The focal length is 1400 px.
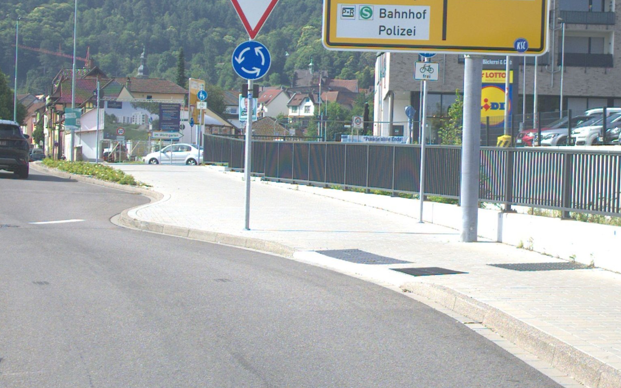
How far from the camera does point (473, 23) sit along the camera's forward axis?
19.2 meters

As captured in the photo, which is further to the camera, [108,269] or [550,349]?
[108,269]

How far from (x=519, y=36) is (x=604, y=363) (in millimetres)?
10856

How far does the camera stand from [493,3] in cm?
1916

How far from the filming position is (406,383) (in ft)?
28.5

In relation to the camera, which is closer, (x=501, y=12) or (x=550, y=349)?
(x=550, y=349)

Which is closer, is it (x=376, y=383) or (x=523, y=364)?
(x=376, y=383)

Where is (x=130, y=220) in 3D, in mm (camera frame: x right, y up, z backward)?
(-3106, -449, -24210)

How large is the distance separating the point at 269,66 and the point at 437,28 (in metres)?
3.04

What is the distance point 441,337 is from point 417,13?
30.5 feet

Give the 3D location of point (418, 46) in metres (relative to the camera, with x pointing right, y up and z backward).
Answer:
(1.49, 2.03, -19.26)

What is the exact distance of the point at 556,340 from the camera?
9.66 metres

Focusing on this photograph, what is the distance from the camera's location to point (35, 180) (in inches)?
1409

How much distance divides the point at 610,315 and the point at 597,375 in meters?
2.57

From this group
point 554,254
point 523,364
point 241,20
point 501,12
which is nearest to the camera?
point 523,364

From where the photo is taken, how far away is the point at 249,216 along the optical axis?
79.2ft

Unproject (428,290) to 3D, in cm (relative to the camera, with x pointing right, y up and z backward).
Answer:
(115, -94, -1365)

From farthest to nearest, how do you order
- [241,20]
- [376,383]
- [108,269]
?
1. [241,20]
2. [108,269]
3. [376,383]

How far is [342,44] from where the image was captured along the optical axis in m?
21.5

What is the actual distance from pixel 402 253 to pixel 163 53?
5709 mm

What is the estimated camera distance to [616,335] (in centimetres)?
1004

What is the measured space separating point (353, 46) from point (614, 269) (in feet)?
18.4

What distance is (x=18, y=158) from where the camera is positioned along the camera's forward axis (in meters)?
39.1
